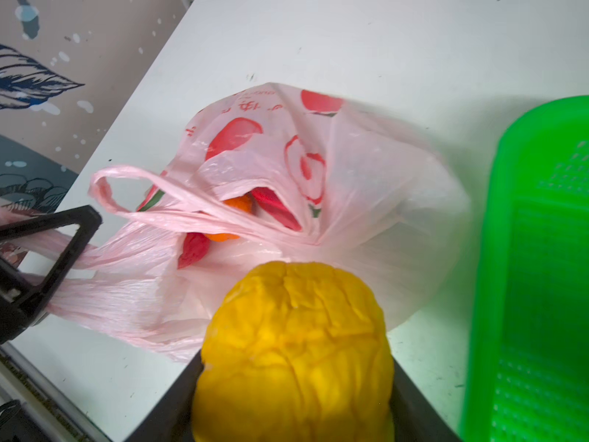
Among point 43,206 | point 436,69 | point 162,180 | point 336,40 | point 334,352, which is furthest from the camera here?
point 43,206

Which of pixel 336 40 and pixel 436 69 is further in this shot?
pixel 336 40

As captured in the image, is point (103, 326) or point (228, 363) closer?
point (228, 363)

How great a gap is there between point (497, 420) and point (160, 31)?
80.7cm

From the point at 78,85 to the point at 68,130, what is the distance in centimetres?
7.9

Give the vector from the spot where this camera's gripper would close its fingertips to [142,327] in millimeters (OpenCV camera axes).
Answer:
(-118, 29, 100)

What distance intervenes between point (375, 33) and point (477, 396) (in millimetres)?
443

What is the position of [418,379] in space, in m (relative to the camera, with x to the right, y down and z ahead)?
(0.116, 0.140, 0.235)

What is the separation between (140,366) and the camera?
298mm

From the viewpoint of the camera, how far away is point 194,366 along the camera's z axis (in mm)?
71

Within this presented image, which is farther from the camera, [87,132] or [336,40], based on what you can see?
[87,132]

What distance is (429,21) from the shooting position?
0.370 m

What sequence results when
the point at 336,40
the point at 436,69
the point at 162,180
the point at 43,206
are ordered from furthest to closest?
the point at 43,206
the point at 336,40
the point at 436,69
the point at 162,180

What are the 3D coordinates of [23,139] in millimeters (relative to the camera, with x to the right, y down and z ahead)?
(-453, -128, 409)

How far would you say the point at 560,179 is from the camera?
0.232 m

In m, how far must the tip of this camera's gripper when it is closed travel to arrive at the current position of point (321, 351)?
0.035

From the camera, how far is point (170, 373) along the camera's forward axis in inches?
11.35

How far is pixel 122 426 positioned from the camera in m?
0.281

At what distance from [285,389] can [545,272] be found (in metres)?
0.295

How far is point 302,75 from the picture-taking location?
0.390m

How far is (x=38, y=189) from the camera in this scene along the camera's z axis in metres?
0.444

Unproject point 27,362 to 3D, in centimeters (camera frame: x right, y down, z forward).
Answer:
(-36.0, 17.8, 33.4)

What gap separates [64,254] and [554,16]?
1.975ft

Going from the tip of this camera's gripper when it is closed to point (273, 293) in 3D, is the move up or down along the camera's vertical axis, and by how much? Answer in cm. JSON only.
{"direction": "up", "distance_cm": 2.9}

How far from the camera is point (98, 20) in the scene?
0.449 metres

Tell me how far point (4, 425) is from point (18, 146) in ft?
1.239

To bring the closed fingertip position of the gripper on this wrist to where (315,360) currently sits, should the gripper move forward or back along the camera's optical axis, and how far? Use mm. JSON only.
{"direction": "back", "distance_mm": 31}
